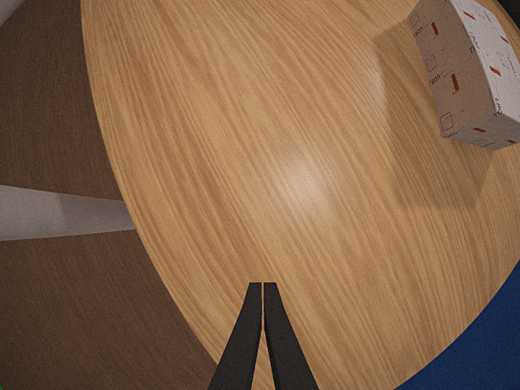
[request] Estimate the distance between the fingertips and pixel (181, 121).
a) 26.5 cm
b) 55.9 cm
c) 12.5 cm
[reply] c
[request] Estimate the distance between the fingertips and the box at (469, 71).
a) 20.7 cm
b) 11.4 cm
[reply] a
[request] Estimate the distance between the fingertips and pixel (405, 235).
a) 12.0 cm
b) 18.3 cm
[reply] a
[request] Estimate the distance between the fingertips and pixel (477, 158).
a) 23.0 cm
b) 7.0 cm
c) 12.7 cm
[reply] a
